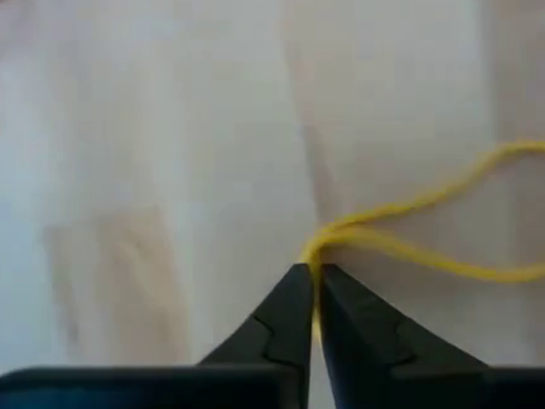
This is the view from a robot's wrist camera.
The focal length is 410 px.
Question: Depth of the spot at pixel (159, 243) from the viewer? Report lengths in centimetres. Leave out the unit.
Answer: 8.7

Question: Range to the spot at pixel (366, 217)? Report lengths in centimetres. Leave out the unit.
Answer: 7.6

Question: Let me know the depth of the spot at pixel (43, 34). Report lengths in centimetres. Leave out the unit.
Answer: 8.7

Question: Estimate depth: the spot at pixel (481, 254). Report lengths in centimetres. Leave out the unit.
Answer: 7.2

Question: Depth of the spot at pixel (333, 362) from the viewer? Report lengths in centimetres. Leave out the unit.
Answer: 8.4

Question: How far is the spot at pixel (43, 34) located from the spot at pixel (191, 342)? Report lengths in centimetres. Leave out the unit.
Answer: 7.3

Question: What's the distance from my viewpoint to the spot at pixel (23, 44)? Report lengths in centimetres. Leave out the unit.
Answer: 8.9

